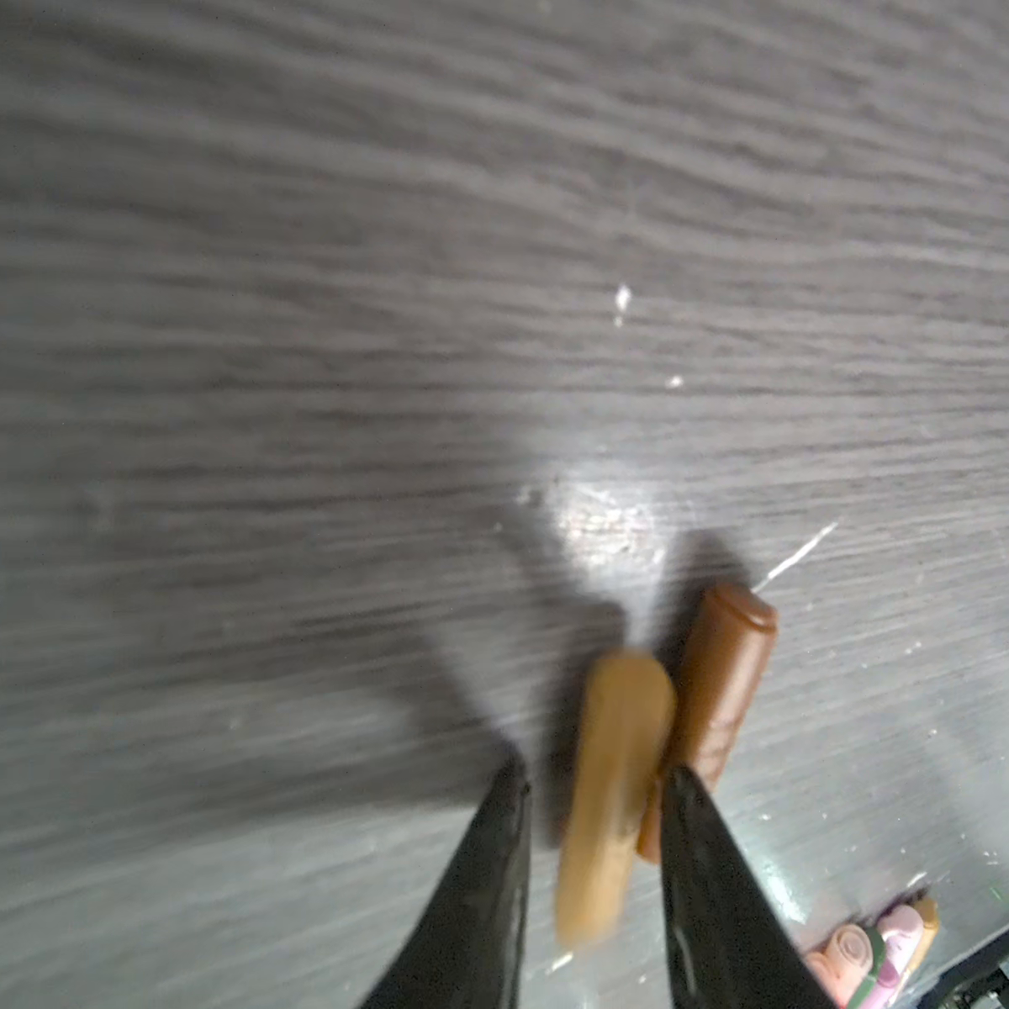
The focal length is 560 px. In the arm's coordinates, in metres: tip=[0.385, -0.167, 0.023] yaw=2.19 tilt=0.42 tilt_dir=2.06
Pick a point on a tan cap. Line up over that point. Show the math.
Tan cap: pixel (606, 785)
Where the gripper would land: (586, 803)
Gap right in the image ≈ 0.002 m
Gap up in the image ≈ 0.008 m
Image right, in the arm's axes = (cos(yaw), sin(yaw)) = (cos(2.19), sin(2.19)) = (-0.580, 0.814)
Image up, in the arm's axes = (-sin(yaw), cos(yaw)) = (-0.814, -0.580)
Move = gap right · image right + gap up · image up = 0.002 · (-0.580, 0.814) + 0.008 · (-0.814, -0.580) = (-0.008, -0.003) m
New position = tip + move = (0.385, -0.167) + (-0.008, -0.003) = (0.377, -0.170) m
Length of the move = √((-0.008)² + (-0.003)²) = 0.009 m
Already lined up (within 0.02 m)? 0.009 < 0.02, so yes
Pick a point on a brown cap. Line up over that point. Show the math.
Brown cap: pixel (720, 689)
Where the gripper would land: (586, 803)
Gap right in the image ≈ 0.021 m
Gap up in the image ≈ 0.021 m
Image right, in the arm's axes = (cos(yaw), sin(yaw)) = (cos(2.19), sin(2.19)) = (-0.580, 0.814)
Image up, in the arm's axes = (-sin(yaw), cos(yaw)) = (-0.814, -0.580)
Move = gap right · image right + gap up · image up = 0.021 · (-0.580, 0.814) + 0.021 · (-0.814, -0.580) = (-0.029, 0.005) m
New position = tip + move = (0.385, -0.167) + (-0.029, 0.005) = (0.356, -0.162) m
Length of the move = √((-0.029)² + 0.005²) = 0.029 m
Already lined up (within 0.02 m)? 0.029 ≥ 0.02, so no
